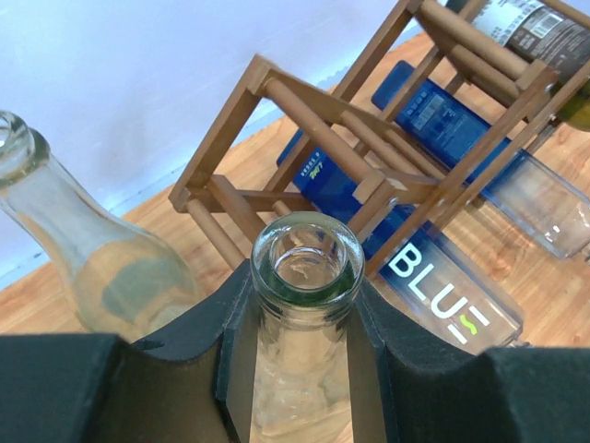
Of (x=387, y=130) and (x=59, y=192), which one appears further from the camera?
(x=387, y=130)

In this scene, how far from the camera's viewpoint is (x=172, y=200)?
298 millimetres

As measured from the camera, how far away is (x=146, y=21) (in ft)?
1.22

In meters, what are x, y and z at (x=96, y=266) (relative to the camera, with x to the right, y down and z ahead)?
(-0.111, 0.025, 0.225)

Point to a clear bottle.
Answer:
(306, 263)

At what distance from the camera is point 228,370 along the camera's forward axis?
8.3 centimetres

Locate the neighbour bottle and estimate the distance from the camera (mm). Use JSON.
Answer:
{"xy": [86, 250], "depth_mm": 213}

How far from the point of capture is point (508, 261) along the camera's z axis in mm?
450

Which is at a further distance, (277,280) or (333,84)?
(333,84)

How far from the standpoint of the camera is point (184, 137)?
0.51 metres

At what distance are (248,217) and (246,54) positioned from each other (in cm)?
27.5

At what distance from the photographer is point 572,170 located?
0.52 metres

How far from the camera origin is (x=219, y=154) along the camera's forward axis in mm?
291

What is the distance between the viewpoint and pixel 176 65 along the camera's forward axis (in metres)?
0.43

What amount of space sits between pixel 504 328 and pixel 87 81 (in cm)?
42.3

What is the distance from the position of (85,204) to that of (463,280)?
28.3cm

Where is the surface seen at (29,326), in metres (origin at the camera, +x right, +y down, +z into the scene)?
(-0.274, 0.108, 0.414)

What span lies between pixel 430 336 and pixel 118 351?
65mm

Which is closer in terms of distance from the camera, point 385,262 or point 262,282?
point 262,282
